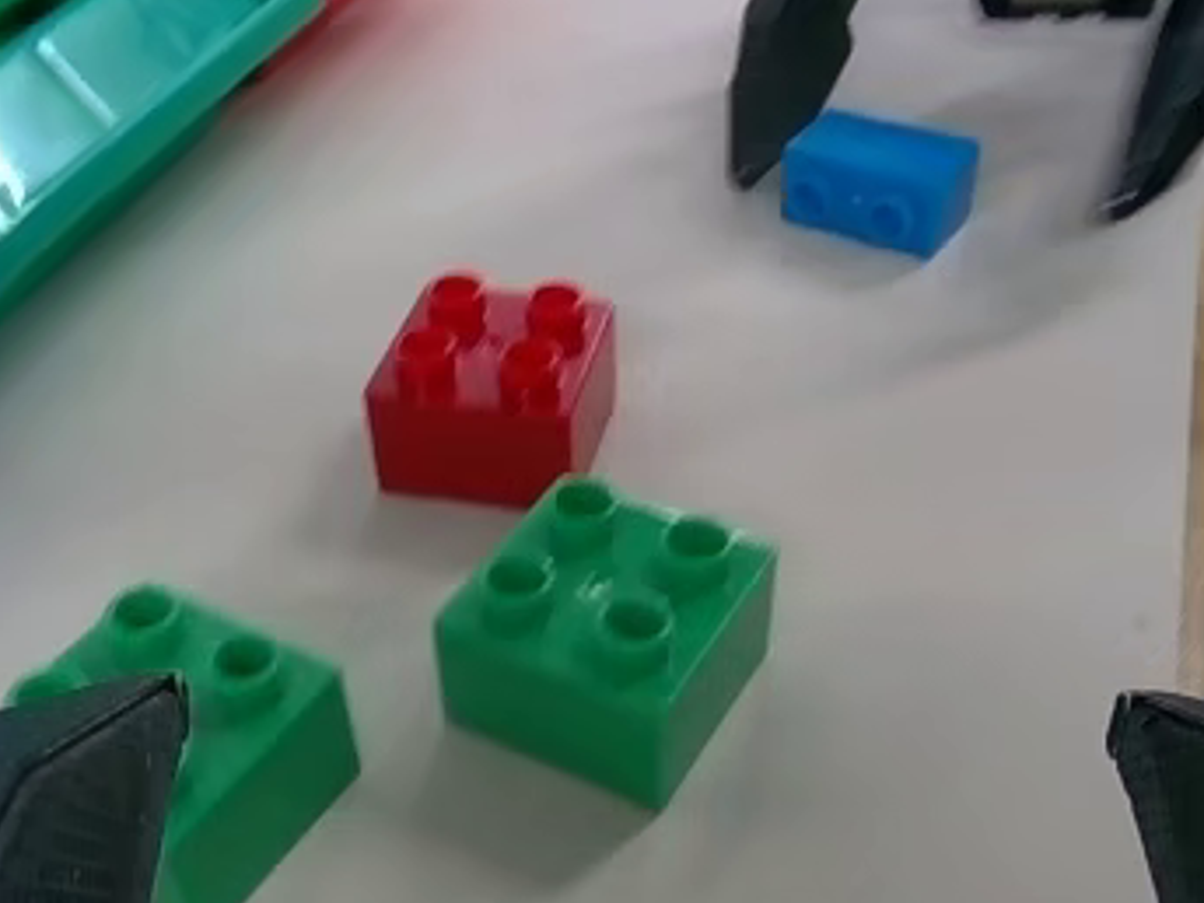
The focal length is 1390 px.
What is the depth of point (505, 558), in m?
0.176
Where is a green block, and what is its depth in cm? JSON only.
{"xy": [600, 642], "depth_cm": 16.5}
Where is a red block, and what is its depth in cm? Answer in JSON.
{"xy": [491, 397], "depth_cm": 21.1}
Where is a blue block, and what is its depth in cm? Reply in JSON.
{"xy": [880, 183], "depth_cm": 25.8}
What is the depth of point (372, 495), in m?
0.222
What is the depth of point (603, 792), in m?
0.176
